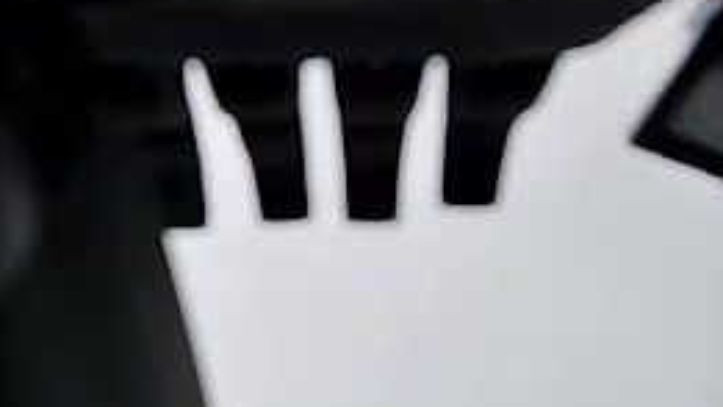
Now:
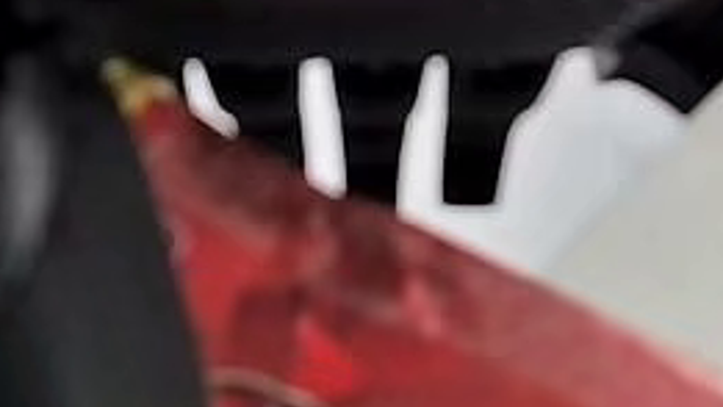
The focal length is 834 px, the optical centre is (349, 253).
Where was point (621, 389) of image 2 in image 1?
out of view
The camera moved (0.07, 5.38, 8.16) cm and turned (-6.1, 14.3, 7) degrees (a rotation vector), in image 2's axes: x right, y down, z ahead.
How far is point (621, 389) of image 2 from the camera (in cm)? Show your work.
Match in image 1: out of view, so can't triangulate
Depth ~ 9.1 cm
